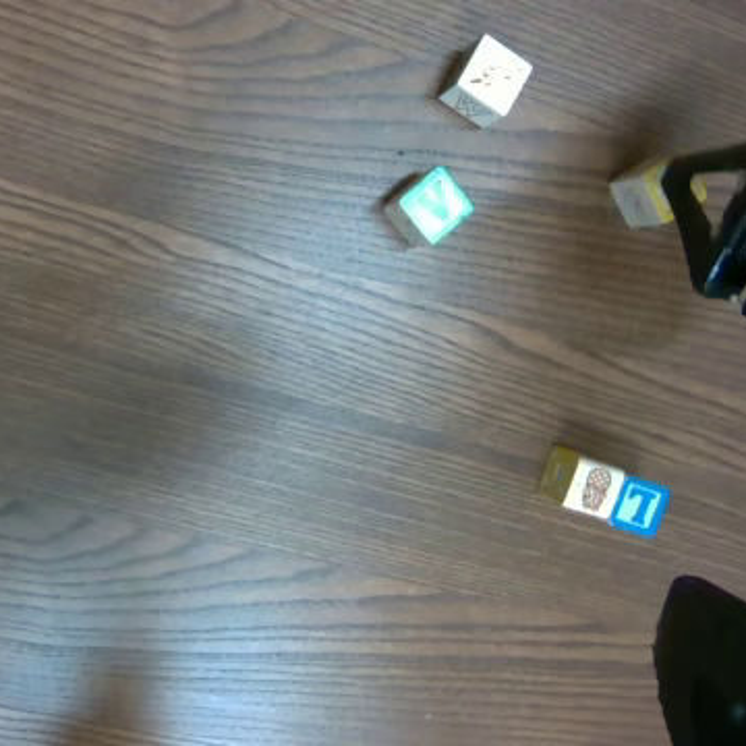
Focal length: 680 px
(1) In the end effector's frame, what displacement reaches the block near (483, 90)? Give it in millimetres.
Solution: Right by 95mm; up by 52mm; forward by 295mm
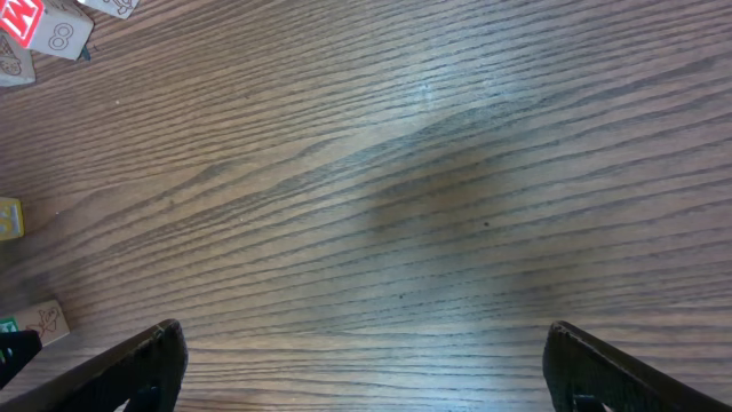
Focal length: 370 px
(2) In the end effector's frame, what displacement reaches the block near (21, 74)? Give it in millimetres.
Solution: Left by 238mm; up by 47mm; forward by 196mm
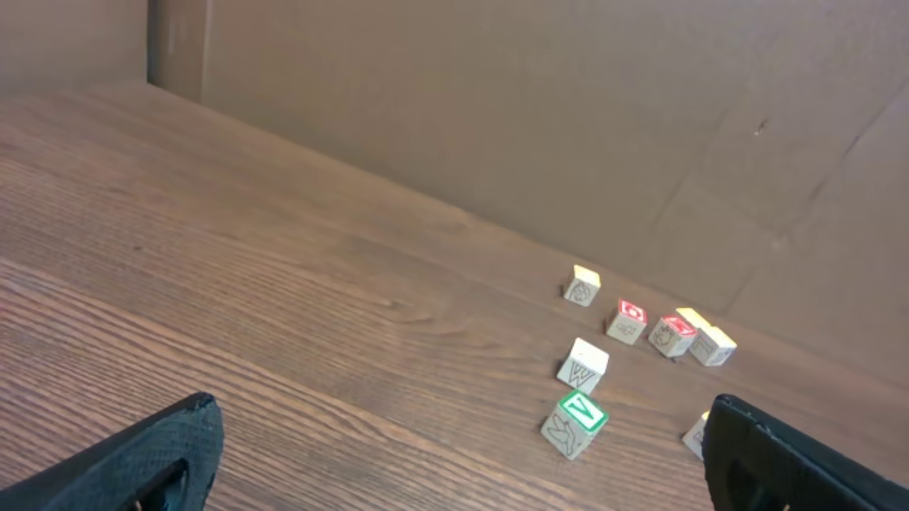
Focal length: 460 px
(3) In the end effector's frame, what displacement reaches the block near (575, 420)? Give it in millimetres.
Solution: Right by 81mm; down by 165mm; forward by 160mm
